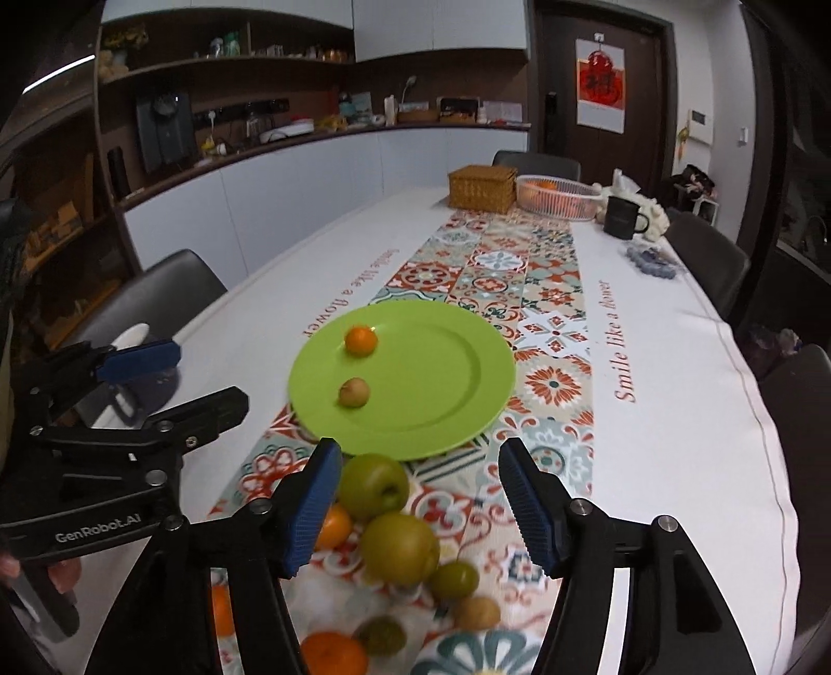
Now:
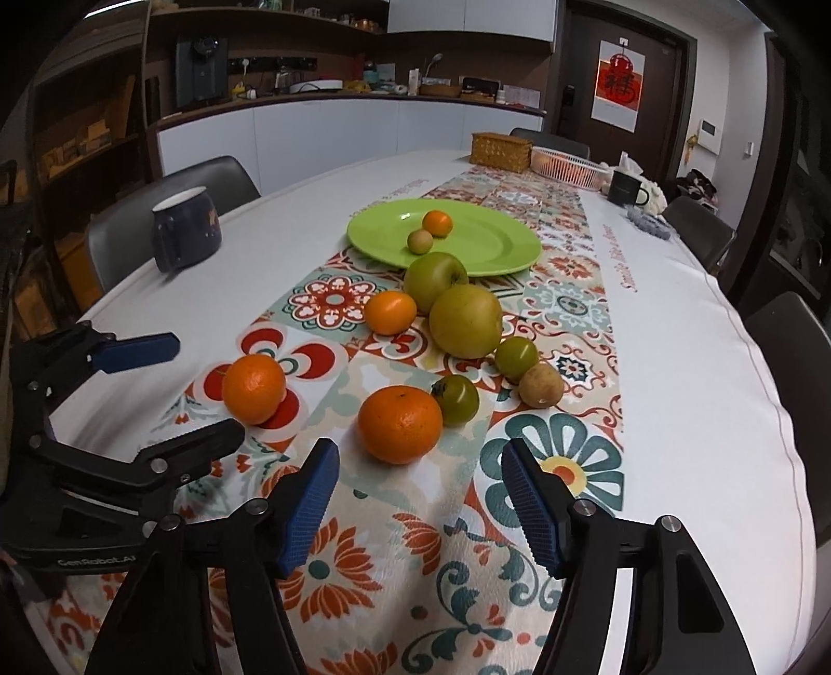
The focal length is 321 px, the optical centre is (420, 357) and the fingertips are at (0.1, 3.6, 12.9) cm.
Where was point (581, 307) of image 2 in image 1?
[558, 461]
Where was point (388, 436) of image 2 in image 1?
out of view
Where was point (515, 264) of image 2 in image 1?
[479, 421]
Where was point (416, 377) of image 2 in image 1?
[356, 597]
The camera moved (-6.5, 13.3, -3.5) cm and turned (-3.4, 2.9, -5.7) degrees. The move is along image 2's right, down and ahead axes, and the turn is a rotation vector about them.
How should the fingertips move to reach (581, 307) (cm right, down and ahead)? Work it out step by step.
Match in image 1: (558, 461)
Lens distortion: too large to triangulate
Depth by eye ≈ 28.7 cm
Right of the camera ≈ 16.0 cm
Down from the camera ≈ -5.0 cm
Offset = (right, down, depth) - fingertips = (16.0, -5.0, 28.7) - (0.1, 3.6, 12.9) = (15.9, -8.6, 15.8) cm
Between the fingers? no
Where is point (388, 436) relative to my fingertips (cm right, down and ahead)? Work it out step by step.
Match in image 1: out of view, so can't triangulate
Depth by eye ≈ 14.4 cm
Right of the camera = (x - centre x) · depth / focal length = (388 - 420) · 14.4 / 321 = -1.4 cm
Down from the camera = (y - centre y) · depth / focal length = (436 - 357) · 14.4 / 321 = 3.5 cm
Offset = (right, down, depth) - fingertips = (-1.4, 3.5, 14.4) - (0.1, 3.6, 12.9) = (-1.5, -0.1, 1.5) cm
Between the fingers? maybe
